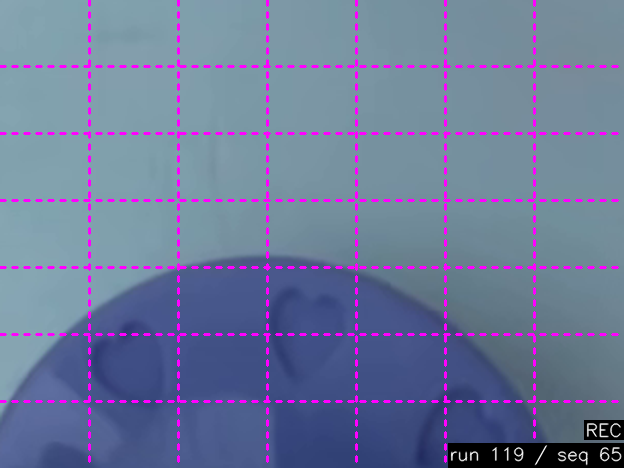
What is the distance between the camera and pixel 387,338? Approximately 0.161 meters.
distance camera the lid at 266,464 Approximately 0.158 meters.
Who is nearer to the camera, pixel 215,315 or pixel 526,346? Pixel 215,315.
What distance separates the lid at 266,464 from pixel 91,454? Approximately 0.022 meters.
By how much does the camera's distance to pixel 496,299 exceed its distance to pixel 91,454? Approximately 0.059 meters.
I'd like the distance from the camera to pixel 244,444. Approximately 0.159 meters.
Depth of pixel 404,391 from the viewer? Approximately 0.160 meters.
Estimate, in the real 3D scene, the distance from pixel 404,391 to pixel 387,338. Approximately 0.007 meters.
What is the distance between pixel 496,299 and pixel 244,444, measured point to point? Approximately 0.073 meters.
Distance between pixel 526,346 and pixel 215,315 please Approximately 0.074 meters.
